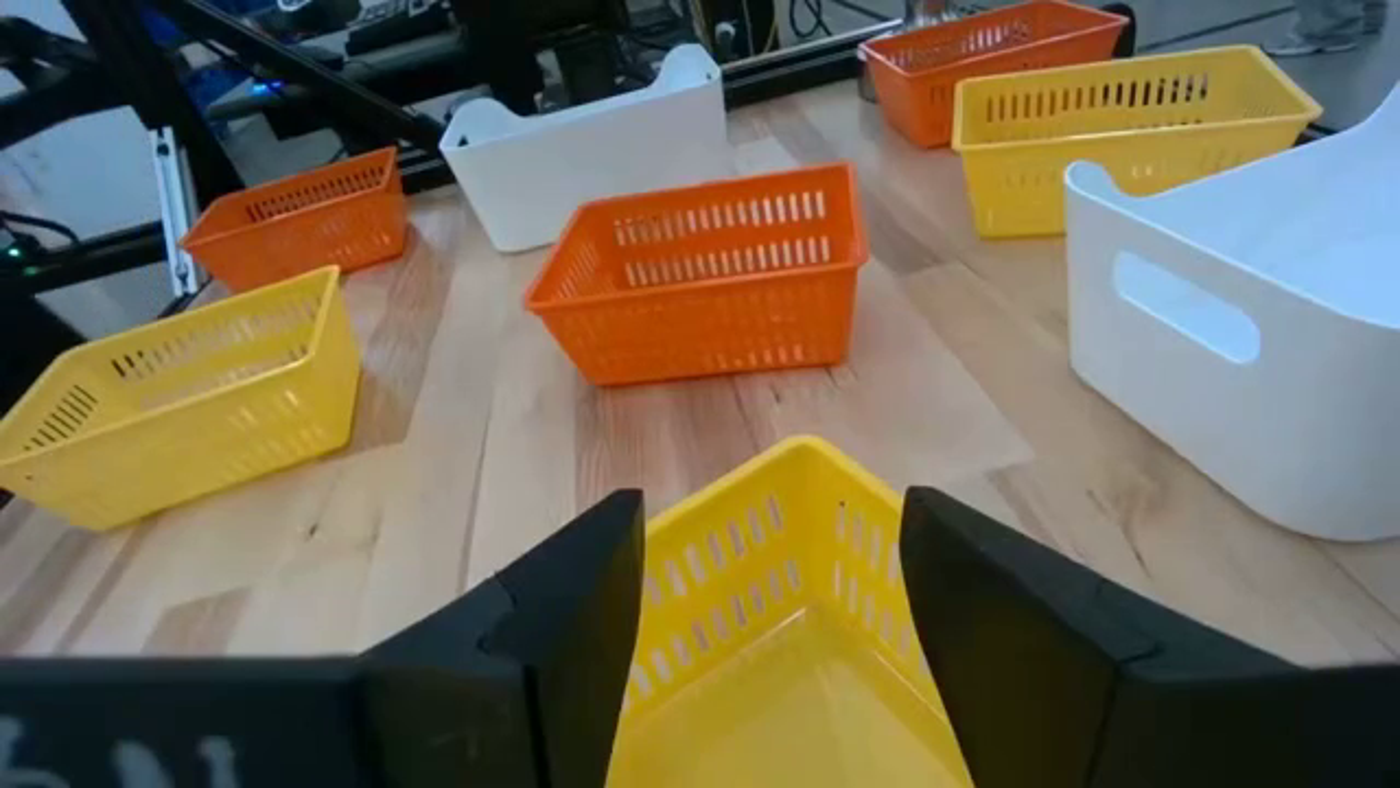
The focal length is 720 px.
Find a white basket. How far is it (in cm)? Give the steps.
Location: (635, 143)
Edge pixels: (461, 184), (722, 116)
Span in pixels = sqrt((722 - 461)^2 + (184 - 116)^2) = 270 px
Real span: about 18.0 cm
Depth = focal length * real span / span in pixels = 720 * 18.0 / 270 = 48.0 cm
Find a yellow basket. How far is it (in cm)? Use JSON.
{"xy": [197, 401], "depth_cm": 31.5}
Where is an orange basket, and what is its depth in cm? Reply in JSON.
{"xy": [692, 285], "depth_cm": 30.4}
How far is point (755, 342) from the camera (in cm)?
32.6
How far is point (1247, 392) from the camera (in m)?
0.212
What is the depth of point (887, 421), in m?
0.298
